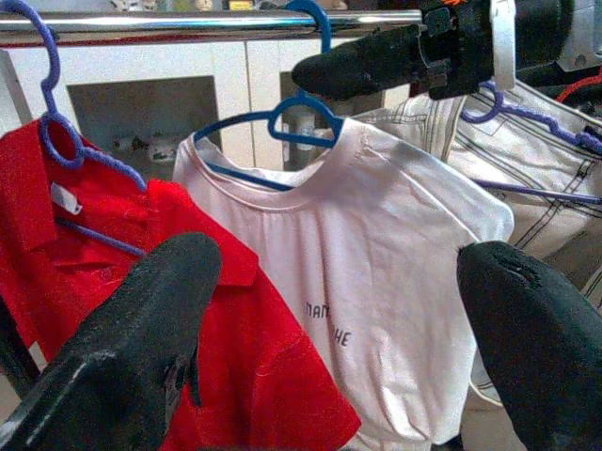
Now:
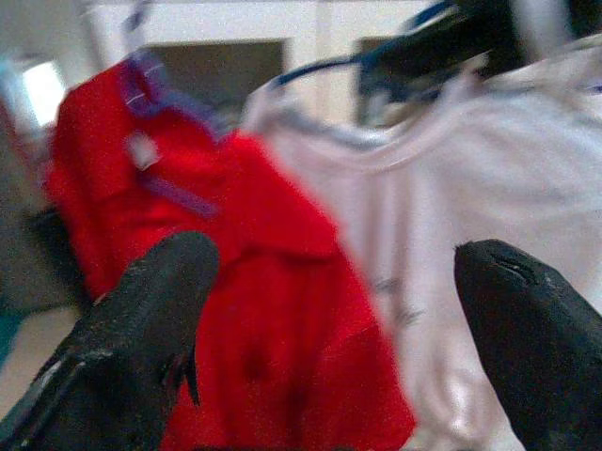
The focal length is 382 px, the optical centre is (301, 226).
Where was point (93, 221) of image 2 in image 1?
[18, 270]
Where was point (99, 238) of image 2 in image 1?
[25, 287]
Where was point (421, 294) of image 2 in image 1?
[347, 312]
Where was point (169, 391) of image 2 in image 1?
on the gripper
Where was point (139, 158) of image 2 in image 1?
[64, 206]
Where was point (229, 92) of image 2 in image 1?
[162, 125]
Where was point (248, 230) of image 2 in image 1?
hidden
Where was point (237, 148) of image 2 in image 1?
[162, 193]
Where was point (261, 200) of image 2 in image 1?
hidden
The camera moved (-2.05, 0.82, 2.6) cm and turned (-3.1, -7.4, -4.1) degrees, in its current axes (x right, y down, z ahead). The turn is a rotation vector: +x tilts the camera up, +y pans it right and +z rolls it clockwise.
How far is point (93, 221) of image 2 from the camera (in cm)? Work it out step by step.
In image 1: (18, 270)
Lens distortion: small
Corrected for the turn = (18, 270) rotated by (3.1, 7.4, 4.1) degrees = (87, 230)
Parallax in y = 230 - 221 = 9 px, too small to triangulate
Depth ≈ 32.7 cm
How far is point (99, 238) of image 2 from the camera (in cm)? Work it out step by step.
In image 1: (25, 287)
Lens distortion: small
Corrected for the turn = (25, 287) rotated by (3.1, 7.4, 4.1) degrees = (93, 246)
Parallax in y = 246 - 238 = 8 px, too small to triangulate
Depth ≈ 33.6 cm
